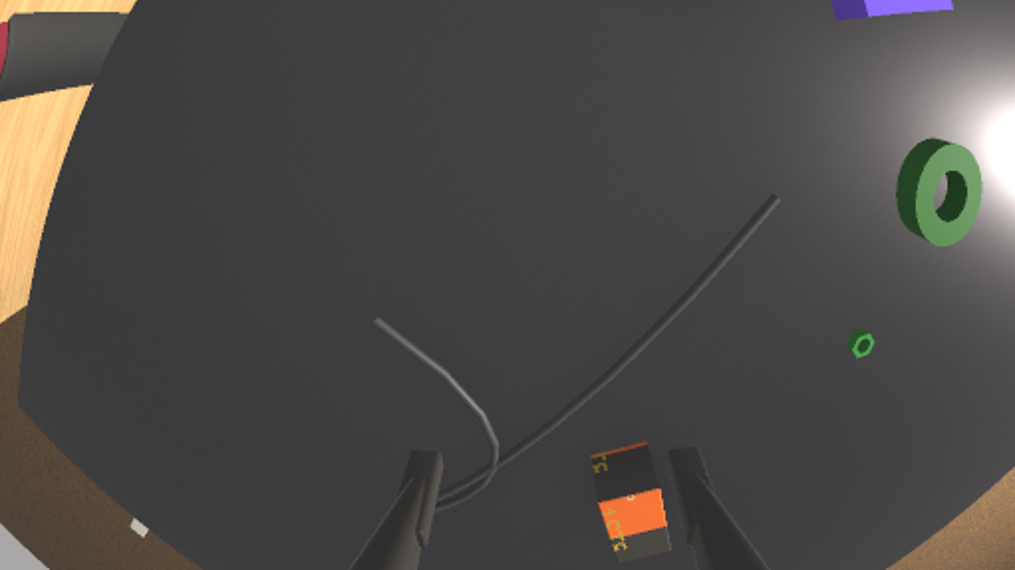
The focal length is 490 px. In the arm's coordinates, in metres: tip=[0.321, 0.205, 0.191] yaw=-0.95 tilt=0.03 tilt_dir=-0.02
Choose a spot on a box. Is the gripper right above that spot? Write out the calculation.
Box: pixel (630, 501)
Where the gripper would land: (546, 307)
Error right in the picture ≈ 0.048 m
Error up in the picture ≈ -0.106 m
Picture right, in the arm's axes = (cos(yaw), sin(yaw)) = (cos(-0.95), sin(-0.95)) = (0.582, -0.813)
Picture up, in the arm's axes = (-sin(yaw), cos(yaw)) = (0.813, 0.582)
Move = error right × picture right + error up × picture up = 0.048 × (0.582, -0.813) + (-0.106) × (0.813, 0.582) = (-0.058, -0.101) m
New position = tip + move = (0.321, 0.205) + (-0.058, -0.101) = (0.263, 0.104) m
Distance to move = √((-0.058)² + (-0.101)²) = 0.116 m
Lined up (within 0.02 m)? 0.116 ≥ 0.02, so no
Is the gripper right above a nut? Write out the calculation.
Nut: pixel (857, 340)
Where the gripper would land: (546, 307)
Error right in the picture ≈ 0.196 m
Error up in the picture ≈ -0.020 m
Picture right, in the arm's axes = (cos(yaw), sin(yaw)) = (cos(-0.95), sin(-0.95)) = (0.582, -0.813)
Picture up, in the arm's axes = (-sin(yaw), cos(yaw)) = (0.813, 0.582)
Move = error right × picture right + error up × picture up = 0.196 × (0.582, -0.813) + (-0.020) × (0.813, 0.582) = (0.098, -0.171) m
New position = tip + move = (0.321, 0.205) + (0.098, -0.171) = (0.419, 0.034) m
Distance to move = √(0.098² + (-0.171)²) = 0.197 m
Lined up (within 0.02 m)? 0.197 ≥ 0.02, so no
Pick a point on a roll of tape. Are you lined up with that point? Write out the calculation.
Roll of tape: pixel (922, 183)
Where the gripper would land: (546, 307)
Error right in the picture ≈ 0.210 m
Error up in the picture ≈ 0.086 m
Picture right, in the arm's axes = (cos(yaw), sin(yaw)) = (cos(-0.95), sin(-0.95)) = (0.582, -0.813)
Picture up, in the arm's axes = (-sin(yaw), cos(yaw)) = (0.813, 0.582)
Move = error right × picture right + error up × picture up = 0.210 × (0.582, -0.813) + 0.086 × (0.813, 0.582) = (0.192, -0.121) m
New position = tip + move = (0.321, 0.205) + (0.192, -0.121) = (0.513, 0.084) m
Distance to move = √(0.192² + (-0.121)²) = 0.227 m
Lined up (within 0.02 m)? 0.227 ≥ 0.02, so no
